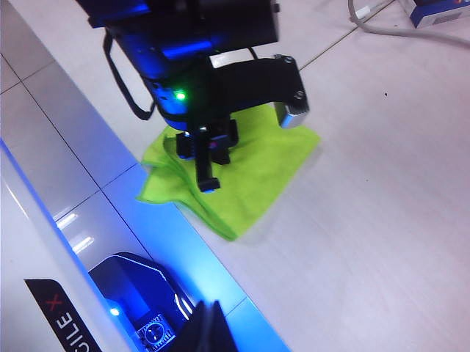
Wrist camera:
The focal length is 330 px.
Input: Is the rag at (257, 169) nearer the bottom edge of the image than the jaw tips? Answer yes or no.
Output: No.
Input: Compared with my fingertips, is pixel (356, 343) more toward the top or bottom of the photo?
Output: Bottom.
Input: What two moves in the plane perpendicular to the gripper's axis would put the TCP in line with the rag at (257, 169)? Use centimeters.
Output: 2.4 centimeters to the right, 11.3 centimeters down.
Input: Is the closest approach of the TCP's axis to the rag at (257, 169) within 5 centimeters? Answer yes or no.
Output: No.
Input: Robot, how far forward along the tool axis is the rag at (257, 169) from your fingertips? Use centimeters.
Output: ~27.0 centimeters.
